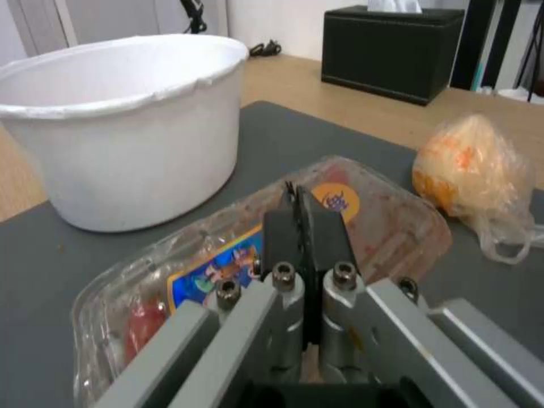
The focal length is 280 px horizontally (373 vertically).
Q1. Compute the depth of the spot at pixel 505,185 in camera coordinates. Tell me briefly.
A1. Close to 8.2 inches.

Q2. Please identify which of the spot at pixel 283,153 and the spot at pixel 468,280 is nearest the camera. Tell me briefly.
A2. The spot at pixel 468,280.

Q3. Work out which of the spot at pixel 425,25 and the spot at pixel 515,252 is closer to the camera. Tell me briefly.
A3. the spot at pixel 515,252

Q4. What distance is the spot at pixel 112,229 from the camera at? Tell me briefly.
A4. Maybe 8.9 inches.

